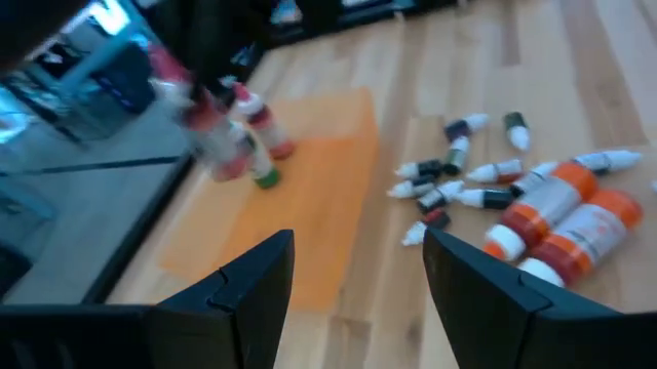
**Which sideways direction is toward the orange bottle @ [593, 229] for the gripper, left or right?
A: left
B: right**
B

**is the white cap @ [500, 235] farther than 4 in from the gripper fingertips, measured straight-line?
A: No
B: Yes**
B

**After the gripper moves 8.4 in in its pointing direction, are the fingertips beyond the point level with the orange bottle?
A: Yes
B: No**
A

